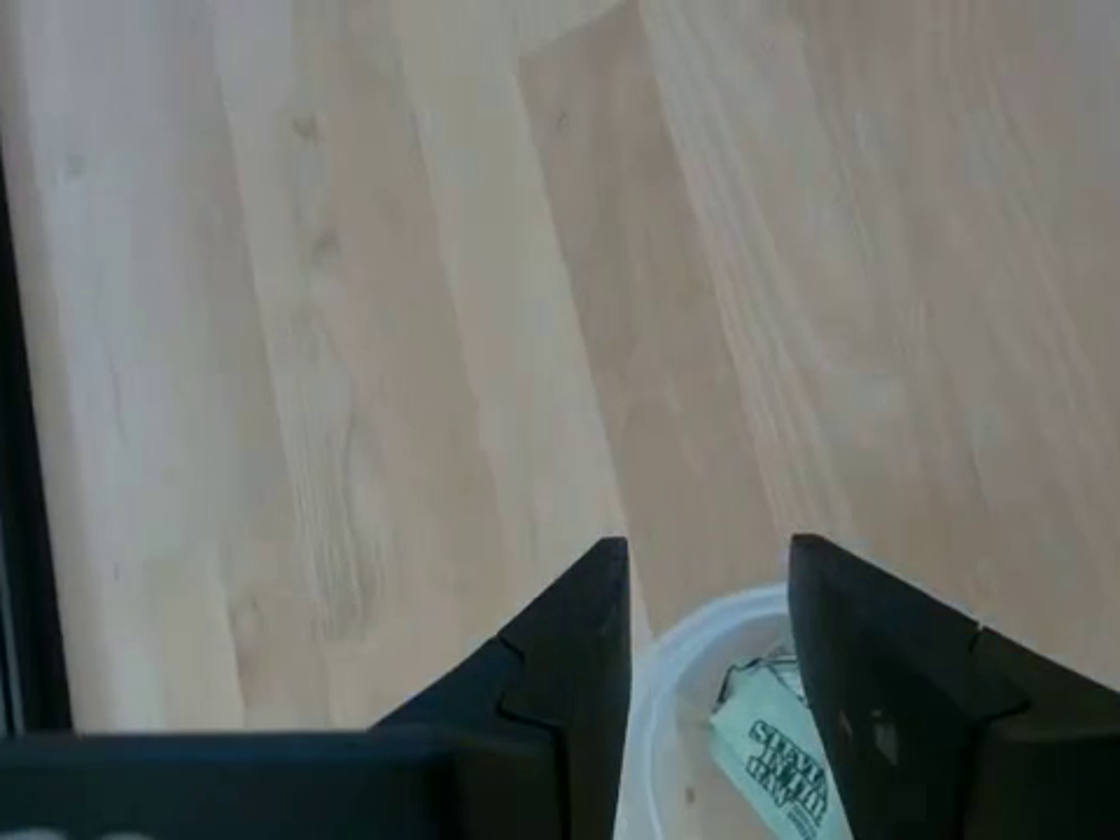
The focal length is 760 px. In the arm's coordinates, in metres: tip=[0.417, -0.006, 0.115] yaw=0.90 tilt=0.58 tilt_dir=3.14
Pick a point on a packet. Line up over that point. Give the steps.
Packet: at (780, 747)
Where the gripper would land: (823, 529)
Offset right in the picture ~ -0.011 m
Offset up in the picture ~ -0.060 m
Picture right, in the arm's axes = (cos(yaw), sin(yaw)) = (cos(0.90), sin(0.90)) = (0.622, 0.783)
Picture up, in the arm's axes = (-sin(yaw), cos(yaw)) = (-0.783, 0.622)
Move = offset right * picture right + offset up * picture up = -0.011 * (0.622, 0.783) + (-0.060) * (-0.783, 0.622) = (0.040, -0.046) m
Goal = tip + move = (0.417, -0.006) + (0.040, -0.046) = (0.457, -0.052) m
Distance to move = sqrt(0.040**2 + (-0.046)**2) = 0.061 m
Lined up before moving (within 0.02 m)? 0.061 >= 0.02, so no
